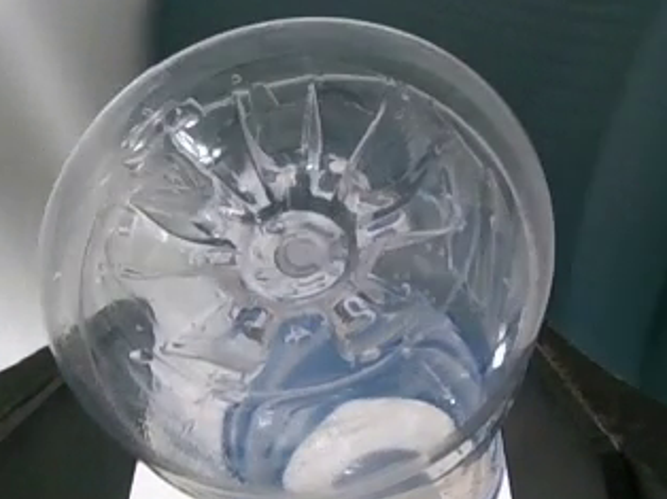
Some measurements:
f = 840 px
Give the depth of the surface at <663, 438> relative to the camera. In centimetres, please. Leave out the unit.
8.6
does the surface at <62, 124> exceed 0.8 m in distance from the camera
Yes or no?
no
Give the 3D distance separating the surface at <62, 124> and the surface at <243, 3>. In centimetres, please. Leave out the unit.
10.0
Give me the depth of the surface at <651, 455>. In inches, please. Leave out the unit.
3.2
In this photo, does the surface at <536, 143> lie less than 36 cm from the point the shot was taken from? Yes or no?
yes
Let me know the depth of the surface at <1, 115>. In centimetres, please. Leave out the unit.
33.5
